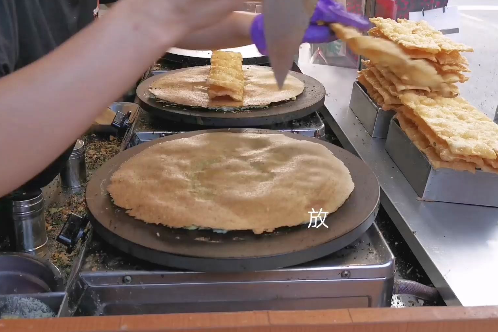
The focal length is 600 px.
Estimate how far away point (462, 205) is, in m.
0.93
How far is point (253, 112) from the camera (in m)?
1.09
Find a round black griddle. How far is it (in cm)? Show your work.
Location: (232, 241)
Opposite edges: (93, 226), (372, 221)
Span in pixels = sqrt((372 - 93)**2 + (226 - 221)**2) = 279 px
True span ~ 34.0 cm
Depth = focal length * true span / span in pixels = 600 * 34.0 / 279 = 73.1 cm
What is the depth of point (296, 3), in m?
0.58
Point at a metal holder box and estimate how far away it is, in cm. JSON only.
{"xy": [448, 177], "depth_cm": 91.9}
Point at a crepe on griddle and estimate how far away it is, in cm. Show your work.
Location: (230, 183)
Opposite edges: (108, 186), (351, 179)
Span in pixels = sqrt((351 - 108)**2 + (186 - 179)**2) = 243 px
True span ~ 34.2 cm
Depth = focal length * true span / span in pixels = 600 * 34.2 / 243 = 84.4 cm
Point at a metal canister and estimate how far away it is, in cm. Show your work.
Location: (30, 223)
Opposite edges: (26, 192), (33, 254)
Span in pixels = sqrt((33 - 26)**2 + (254 - 192)**2) = 62 px
True span ~ 8.8 cm
Depth = focal length * true span / span in pixels = 600 * 8.8 / 62 = 85.2 cm
